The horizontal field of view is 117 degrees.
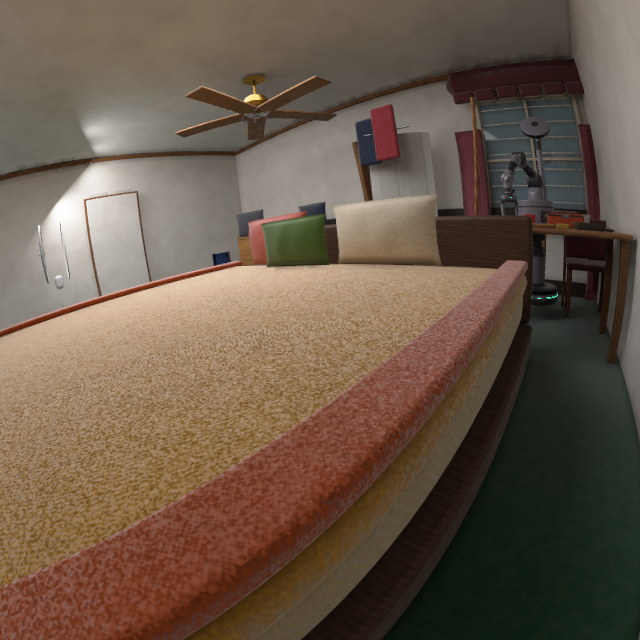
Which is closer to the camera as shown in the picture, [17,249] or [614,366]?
[614,366]

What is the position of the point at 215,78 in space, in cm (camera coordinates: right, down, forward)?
(-112.4, -259.8, 254.7)

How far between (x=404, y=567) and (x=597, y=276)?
3402 millimetres

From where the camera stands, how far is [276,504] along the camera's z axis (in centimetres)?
21.9

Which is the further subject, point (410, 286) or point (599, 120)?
point (599, 120)

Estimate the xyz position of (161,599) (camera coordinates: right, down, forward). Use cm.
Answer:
(-10.4, 18.3, 12.8)

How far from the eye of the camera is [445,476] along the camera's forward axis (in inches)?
27.30

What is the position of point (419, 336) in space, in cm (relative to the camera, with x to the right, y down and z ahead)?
(17.3, 2.9, 52.8)

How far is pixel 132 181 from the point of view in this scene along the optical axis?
429.3 centimetres

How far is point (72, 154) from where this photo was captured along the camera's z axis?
126.58 inches

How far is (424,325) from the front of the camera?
0.692 metres

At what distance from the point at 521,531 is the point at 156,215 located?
5883 millimetres

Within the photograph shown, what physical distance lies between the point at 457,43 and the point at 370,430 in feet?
11.766

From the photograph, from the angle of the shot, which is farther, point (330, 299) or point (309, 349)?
point (330, 299)

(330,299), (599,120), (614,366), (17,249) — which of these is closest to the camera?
(330,299)

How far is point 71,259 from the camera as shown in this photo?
12.314ft

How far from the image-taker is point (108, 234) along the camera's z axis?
4.068 m

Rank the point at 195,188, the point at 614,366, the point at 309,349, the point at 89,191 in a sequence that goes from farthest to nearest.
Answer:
1. the point at 195,188
2. the point at 89,191
3. the point at 614,366
4. the point at 309,349

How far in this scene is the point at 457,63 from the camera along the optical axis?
8.078ft

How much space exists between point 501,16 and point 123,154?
5523 millimetres

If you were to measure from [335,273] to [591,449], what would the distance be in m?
1.434

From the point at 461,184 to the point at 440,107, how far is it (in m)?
1.015

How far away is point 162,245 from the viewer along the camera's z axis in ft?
16.161
